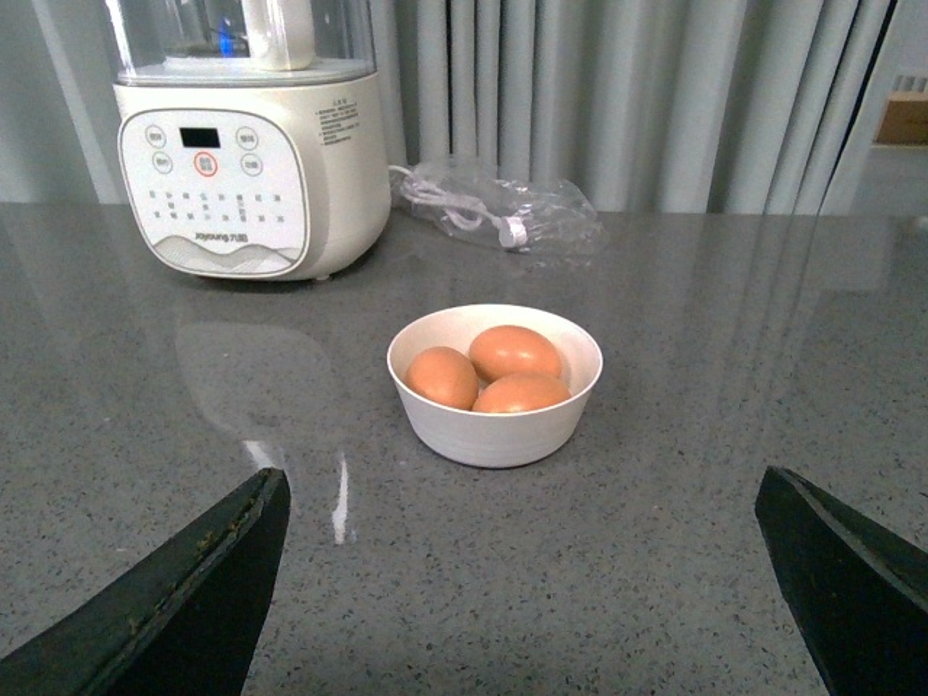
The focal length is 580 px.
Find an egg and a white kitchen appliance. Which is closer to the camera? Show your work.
Egg: pixel (440, 373), depth ≈ 31.4 cm
White kitchen appliance: pixel (253, 155), depth ≈ 43.0 cm
Compare the depths: 31.4 < 43.0
Answer: egg
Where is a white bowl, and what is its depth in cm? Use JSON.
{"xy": [495, 441], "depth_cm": 28.7}
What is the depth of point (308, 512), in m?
0.28
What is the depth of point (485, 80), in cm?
64.1
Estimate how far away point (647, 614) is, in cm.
23.4
